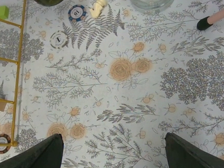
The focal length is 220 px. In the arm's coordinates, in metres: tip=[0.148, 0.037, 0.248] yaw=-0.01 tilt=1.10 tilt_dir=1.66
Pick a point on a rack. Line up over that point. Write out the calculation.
Rack: pixel (18, 60)
Going straight down, the gripper lands at: (143, 150)
Gap right in the image ≈ -0.250 m
Gap up in the image ≈ 0.186 m
Image right, in the arm's axes = (cos(yaw), sin(yaw)) = (cos(-0.01), sin(-0.01)) = (1.000, -0.010)
Image up, in the arm's axes = (-sin(yaw), cos(yaw)) = (0.010, 1.000)
Move = gap right × image right + gap up × image up = -0.250 × (1.000, -0.010) + 0.186 × (0.010, 1.000) = (-0.248, 0.189) m
Goal = tip + move = (0.148, 0.037) + (-0.248, 0.189) = (-0.100, 0.226) m
Distance to move = √((-0.248)² + 0.189²) = 0.312 m
Lined up before moving (within 0.02 m)? 0.312 ≥ 0.02, so no
